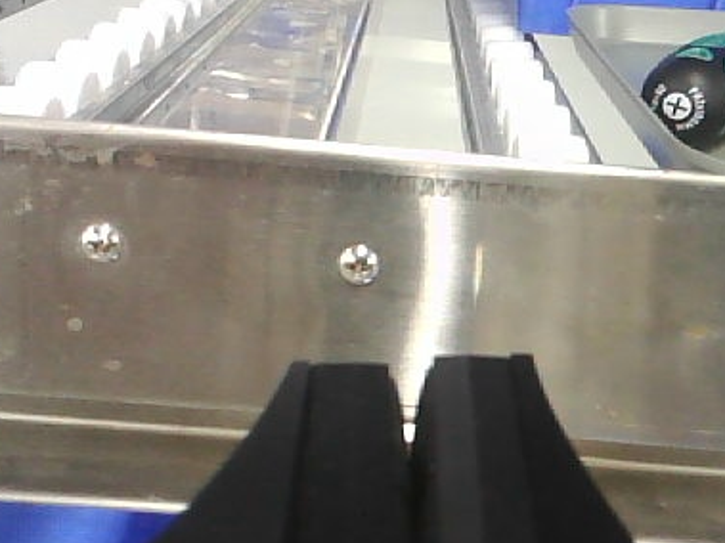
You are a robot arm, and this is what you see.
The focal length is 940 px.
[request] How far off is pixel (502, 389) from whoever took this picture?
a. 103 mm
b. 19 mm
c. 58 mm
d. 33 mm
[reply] a.
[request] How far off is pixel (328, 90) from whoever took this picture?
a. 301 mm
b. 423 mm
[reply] a.
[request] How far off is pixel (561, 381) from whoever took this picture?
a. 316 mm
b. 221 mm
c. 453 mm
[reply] b.
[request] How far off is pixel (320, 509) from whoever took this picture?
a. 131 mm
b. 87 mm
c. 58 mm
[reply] b.
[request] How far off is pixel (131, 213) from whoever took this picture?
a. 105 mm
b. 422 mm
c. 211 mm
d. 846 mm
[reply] c.
